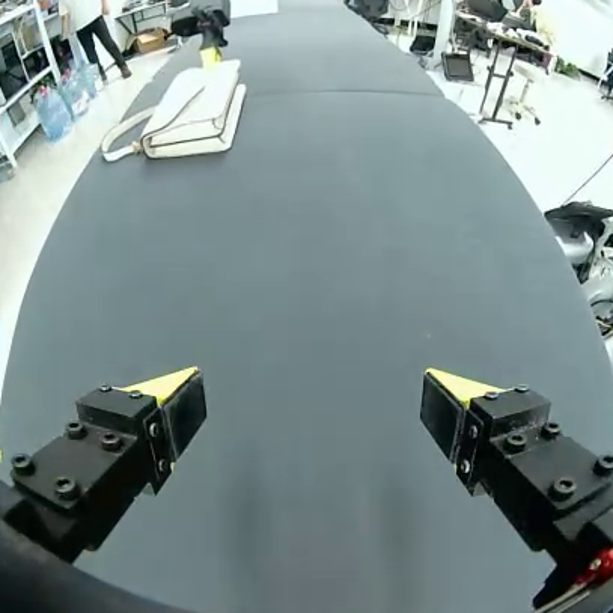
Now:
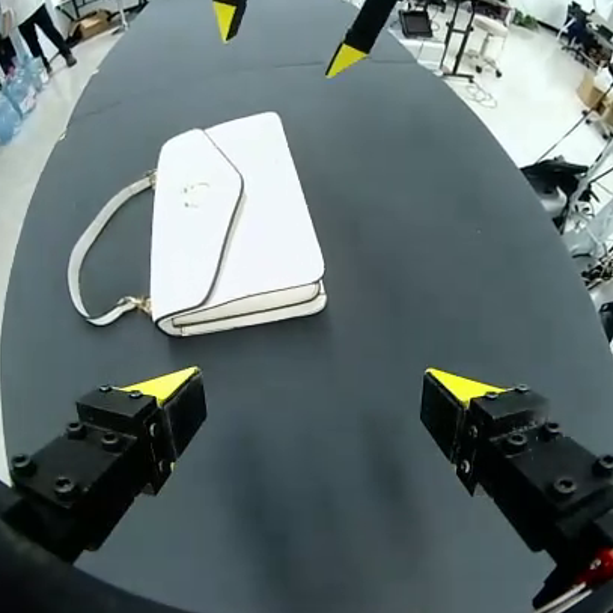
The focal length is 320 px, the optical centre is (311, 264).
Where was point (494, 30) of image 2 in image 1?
[535, 77]
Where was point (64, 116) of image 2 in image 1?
[112, 123]
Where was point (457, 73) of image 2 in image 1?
[496, 118]
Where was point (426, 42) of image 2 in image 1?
[467, 86]
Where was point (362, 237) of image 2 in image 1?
[371, 236]
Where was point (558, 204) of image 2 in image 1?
[583, 249]
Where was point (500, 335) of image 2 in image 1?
[497, 338]
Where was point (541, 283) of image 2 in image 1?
[544, 297]
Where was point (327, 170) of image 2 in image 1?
[348, 180]
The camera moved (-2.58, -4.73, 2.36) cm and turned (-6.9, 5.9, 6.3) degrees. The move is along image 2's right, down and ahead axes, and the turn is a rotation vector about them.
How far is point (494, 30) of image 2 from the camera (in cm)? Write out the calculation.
In image 1: (535, 77)
Lens distortion: too large to triangulate
Depth ≈ 198.1 cm
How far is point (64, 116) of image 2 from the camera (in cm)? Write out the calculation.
In image 1: (112, 123)
Lens distortion: too large to triangulate
Depth ≈ 191.3 cm
